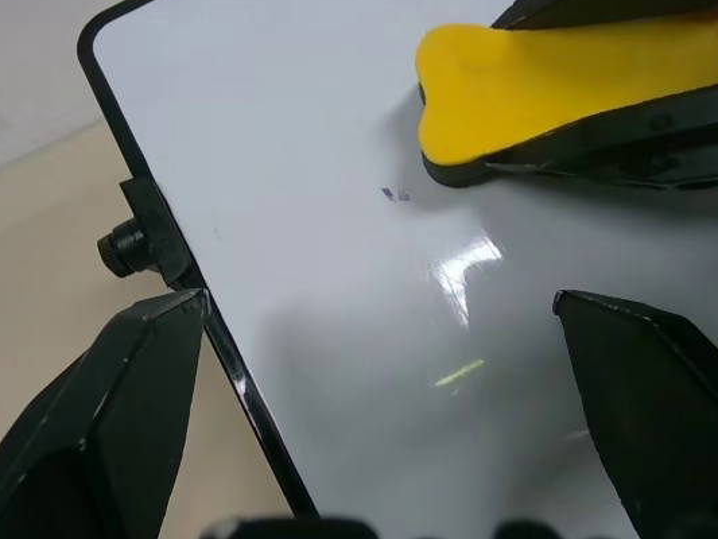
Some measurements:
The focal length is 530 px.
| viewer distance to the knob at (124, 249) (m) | 0.131 |
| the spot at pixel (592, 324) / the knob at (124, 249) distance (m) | 0.107 |
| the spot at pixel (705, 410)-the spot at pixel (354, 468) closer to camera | spot at pixel (705, 410) |
